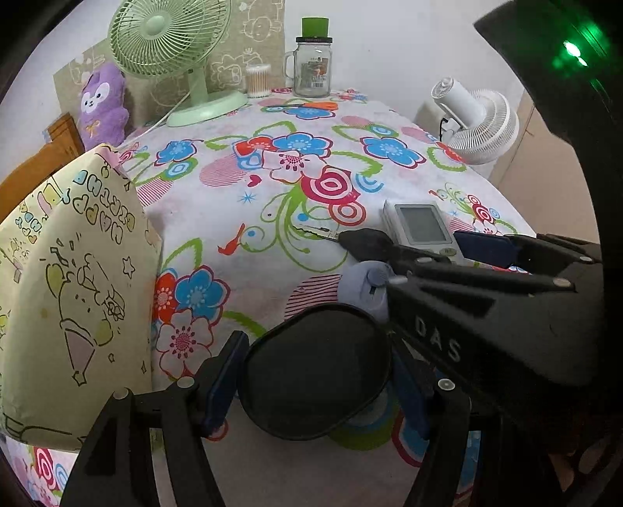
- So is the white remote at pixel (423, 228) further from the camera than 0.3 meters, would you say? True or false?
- False
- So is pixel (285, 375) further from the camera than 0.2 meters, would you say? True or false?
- False
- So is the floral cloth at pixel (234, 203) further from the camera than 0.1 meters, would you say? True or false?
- True
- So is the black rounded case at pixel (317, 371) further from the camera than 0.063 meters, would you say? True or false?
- True
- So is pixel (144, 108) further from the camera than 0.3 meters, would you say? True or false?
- True
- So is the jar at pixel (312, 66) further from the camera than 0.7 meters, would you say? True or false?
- False
